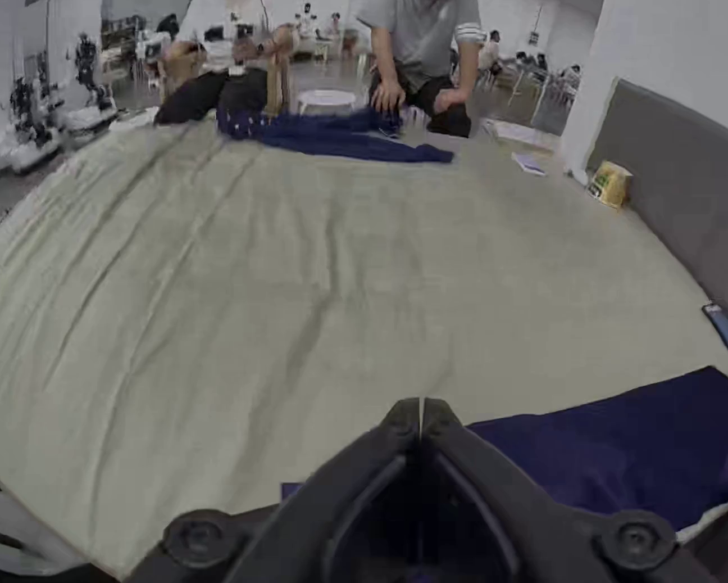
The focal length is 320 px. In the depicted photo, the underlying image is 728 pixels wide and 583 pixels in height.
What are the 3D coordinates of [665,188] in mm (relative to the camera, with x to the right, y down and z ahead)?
(813, -278, 570)

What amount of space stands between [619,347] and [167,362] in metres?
0.60

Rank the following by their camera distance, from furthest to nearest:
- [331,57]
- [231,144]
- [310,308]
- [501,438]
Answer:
1. [331,57]
2. [231,144]
3. [310,308]
4. [501,438]

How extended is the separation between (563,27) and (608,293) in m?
8.50

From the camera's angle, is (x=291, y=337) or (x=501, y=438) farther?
(x=291, y=337)

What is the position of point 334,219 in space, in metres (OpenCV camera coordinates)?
(-0.052, -0.122, 0.540)

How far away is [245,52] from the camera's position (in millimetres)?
965

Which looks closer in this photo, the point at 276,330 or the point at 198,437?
the point at 198,437

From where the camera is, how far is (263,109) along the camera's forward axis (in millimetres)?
1117

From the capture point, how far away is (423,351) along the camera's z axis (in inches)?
14.36

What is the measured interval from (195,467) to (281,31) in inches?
55.67

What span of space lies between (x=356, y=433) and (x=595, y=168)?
1.18 m

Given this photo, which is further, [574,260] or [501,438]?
[574,260]

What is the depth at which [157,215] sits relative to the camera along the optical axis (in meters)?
0.53

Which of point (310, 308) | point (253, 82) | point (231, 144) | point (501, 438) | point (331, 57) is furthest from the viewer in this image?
point (331, 57)

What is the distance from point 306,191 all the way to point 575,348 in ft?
1.77

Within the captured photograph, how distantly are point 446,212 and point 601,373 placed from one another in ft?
1.29

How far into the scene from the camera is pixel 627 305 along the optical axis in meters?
0.42

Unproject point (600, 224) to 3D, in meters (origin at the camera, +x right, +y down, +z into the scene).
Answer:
(0.575, -0.162, 0.623)

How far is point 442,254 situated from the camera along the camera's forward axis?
0.49 metres

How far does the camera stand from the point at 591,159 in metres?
0.90

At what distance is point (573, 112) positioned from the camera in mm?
1159

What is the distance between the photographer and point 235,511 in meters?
0.23
